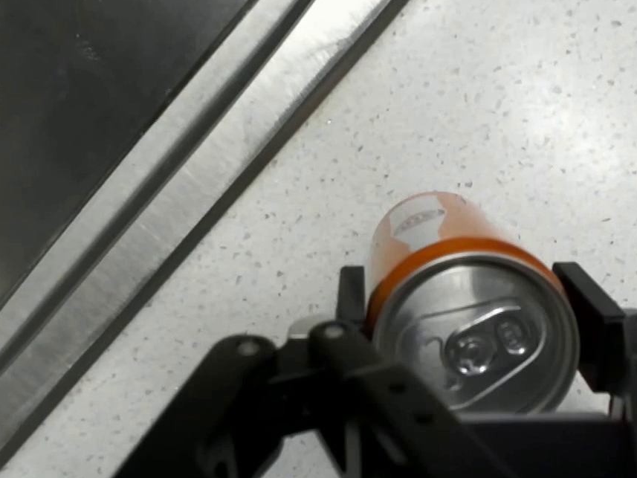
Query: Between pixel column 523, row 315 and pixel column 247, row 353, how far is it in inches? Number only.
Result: 3.0
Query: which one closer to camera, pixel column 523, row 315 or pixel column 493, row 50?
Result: pixel column 523, row 315
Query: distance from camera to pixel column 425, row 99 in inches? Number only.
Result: 9.8
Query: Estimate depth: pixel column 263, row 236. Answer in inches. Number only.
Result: 10.2
